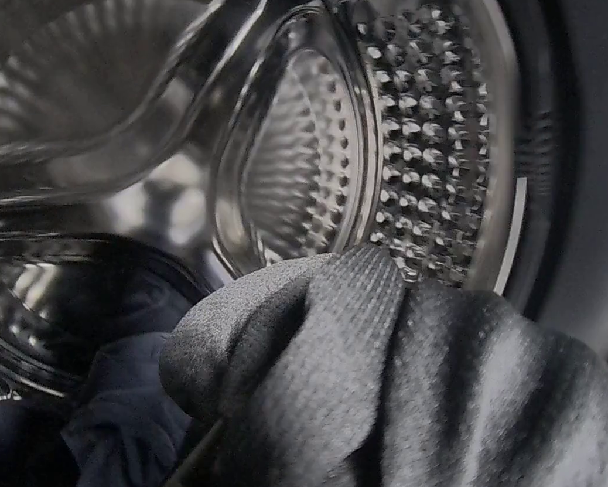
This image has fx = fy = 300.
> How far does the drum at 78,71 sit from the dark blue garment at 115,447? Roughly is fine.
Approximately 11 inches.
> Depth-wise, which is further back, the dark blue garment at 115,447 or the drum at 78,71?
The drum.
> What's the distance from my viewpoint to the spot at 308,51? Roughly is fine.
Approximately 11 inches.
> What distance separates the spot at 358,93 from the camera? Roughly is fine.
Approximately 13 inches.
